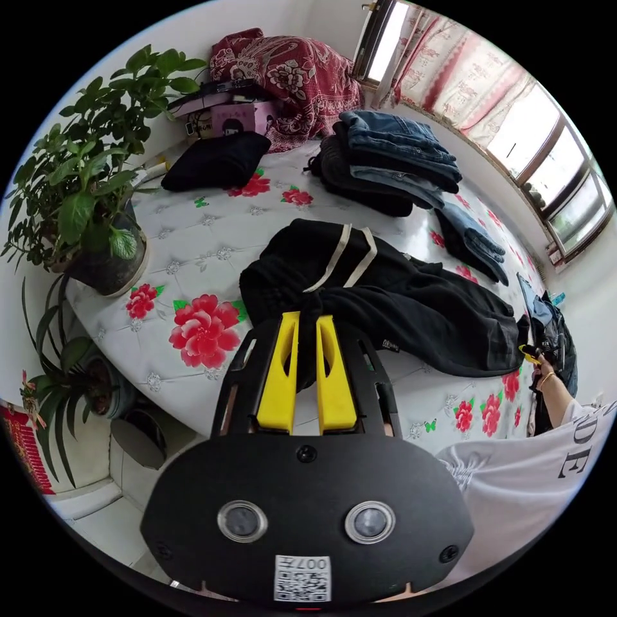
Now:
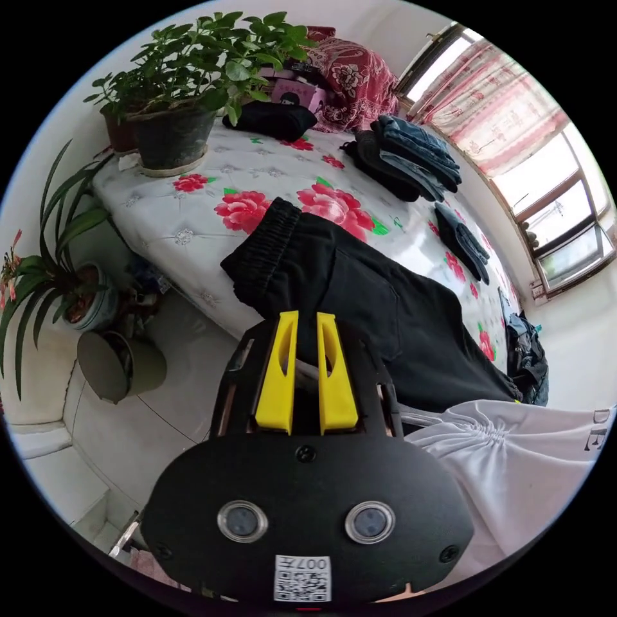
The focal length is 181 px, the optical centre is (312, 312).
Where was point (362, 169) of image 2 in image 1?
[336, 192]
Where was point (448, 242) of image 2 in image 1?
[456, 253]
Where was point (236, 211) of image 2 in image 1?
[191, 336]
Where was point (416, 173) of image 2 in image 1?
[402, 182]
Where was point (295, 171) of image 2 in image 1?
[249, 237]
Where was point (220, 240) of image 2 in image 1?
[186, 383]
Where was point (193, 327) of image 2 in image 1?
hidden
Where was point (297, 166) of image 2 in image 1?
[251, 226]
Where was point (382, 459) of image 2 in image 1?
on the gripper
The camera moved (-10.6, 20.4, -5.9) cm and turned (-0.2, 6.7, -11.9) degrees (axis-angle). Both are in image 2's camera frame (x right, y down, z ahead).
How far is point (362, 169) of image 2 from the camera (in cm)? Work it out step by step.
Match in image 1: (336, 192)
Lens distortion: too large to triangulate
Depth by eye ≈ 57.6 cm
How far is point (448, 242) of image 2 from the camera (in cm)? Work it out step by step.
Match in image 1: (456, 253)
Lens distortion: too large to triangulate
Depth by eye ≈ 66.2 cm
